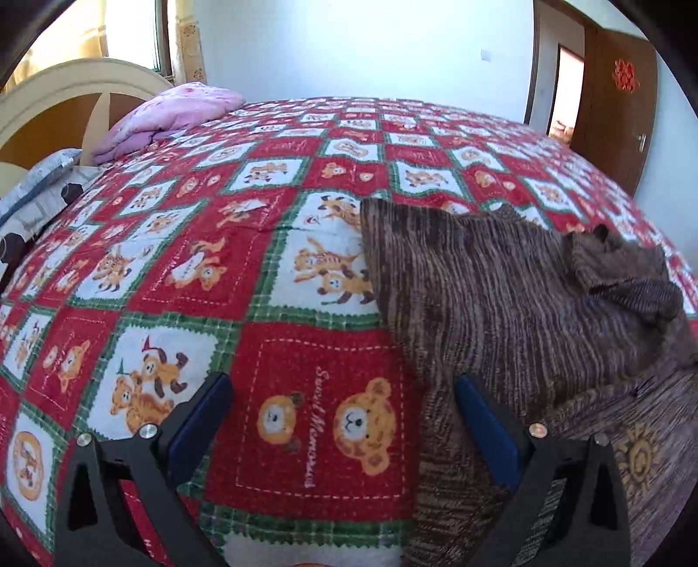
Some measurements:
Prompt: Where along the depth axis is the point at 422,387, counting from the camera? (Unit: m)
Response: around 0.108 m

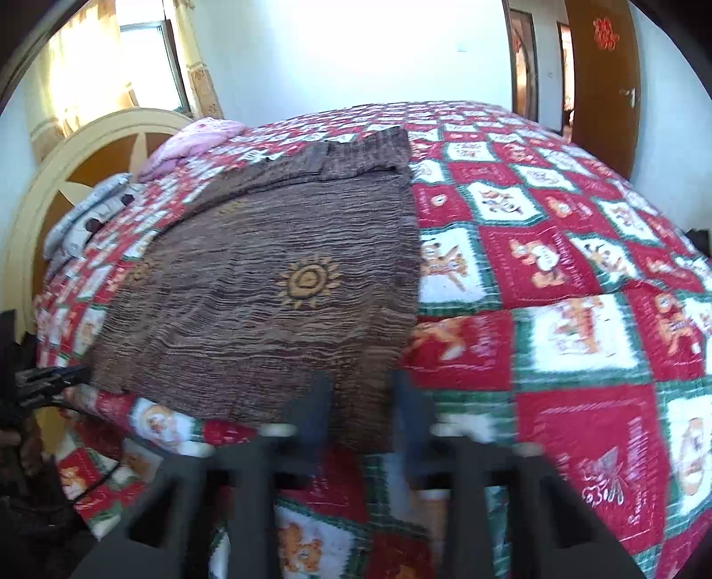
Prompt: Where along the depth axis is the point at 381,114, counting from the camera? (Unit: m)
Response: around 0.777 m

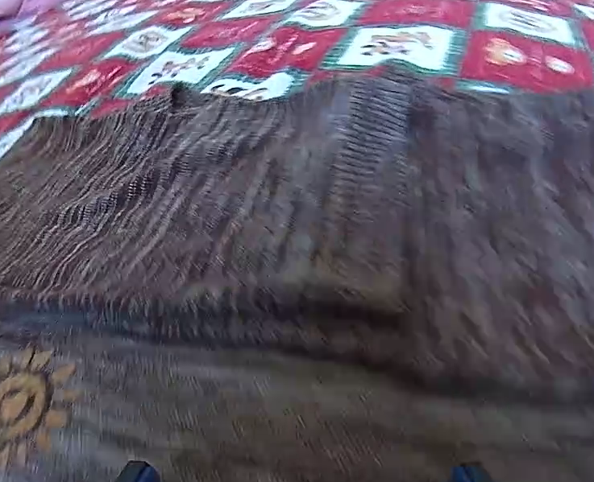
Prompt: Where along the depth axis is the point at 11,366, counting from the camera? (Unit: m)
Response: around 0.160 m

